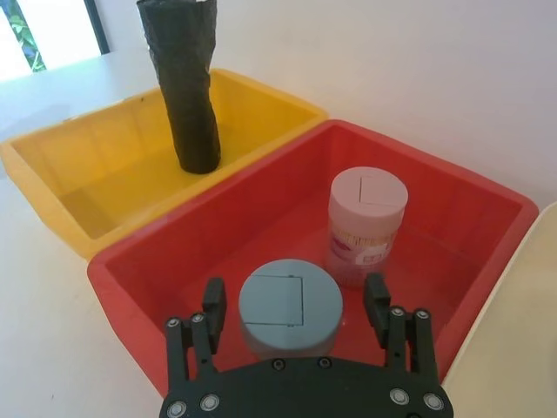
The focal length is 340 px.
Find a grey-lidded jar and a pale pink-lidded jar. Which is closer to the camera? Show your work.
Grey-lidded jar: at (289, 305), depth ≈ 16.3 cm
Pale pink-lidded jar: at (365, 222), depth ≈ 20.9 cm
Depths: 16.3 < 20.9
Closer: grey-lidded jar
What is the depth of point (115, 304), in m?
0.18
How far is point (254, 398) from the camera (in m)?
0.10
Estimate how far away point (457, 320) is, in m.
0.17
